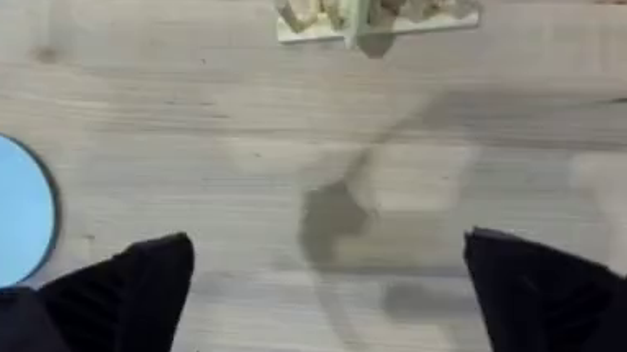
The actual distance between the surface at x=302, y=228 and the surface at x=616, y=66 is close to 22.6 centimetres.
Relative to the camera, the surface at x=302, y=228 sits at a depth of 40.7 centimetres.
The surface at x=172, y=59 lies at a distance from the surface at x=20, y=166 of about 13.2 centimetres.
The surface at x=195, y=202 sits 41.6 centimetres from the camera.
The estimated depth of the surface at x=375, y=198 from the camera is 39.9 centimetres.
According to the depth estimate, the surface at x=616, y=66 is 37.5 centimetres from the camera.
